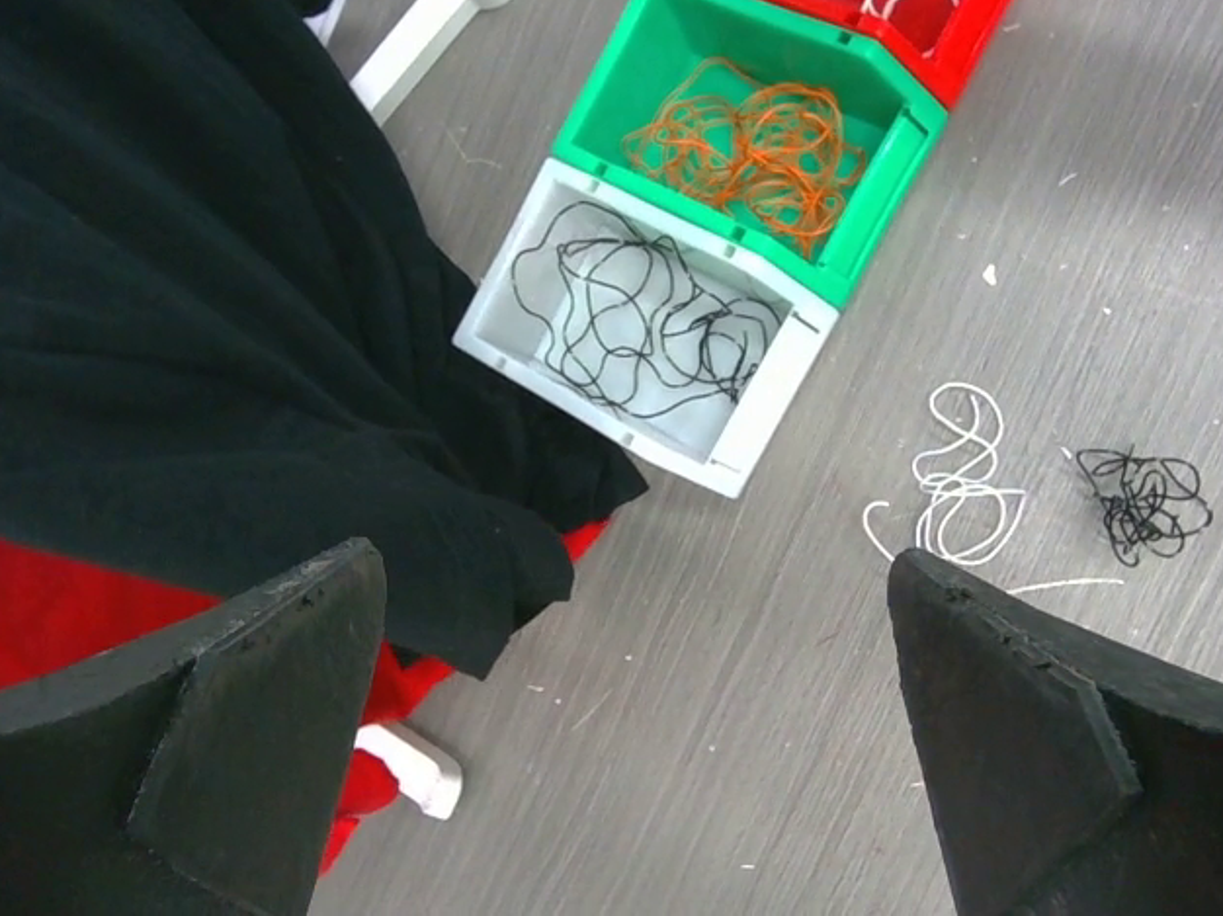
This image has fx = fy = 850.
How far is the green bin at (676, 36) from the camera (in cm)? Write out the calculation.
Actual size ≈ 18.4 cm
Opposite edges: (609, 42), (902, 199)
Size in the image = √((902 − 609)² + (199 − 42)²) = 332 px
Distance = focal length × actual size / size in the image = 850 × 18.4 / 332 = 47.1 cm
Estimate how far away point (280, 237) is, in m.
0.413
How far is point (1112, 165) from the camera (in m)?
0.454
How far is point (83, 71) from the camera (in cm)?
29.7
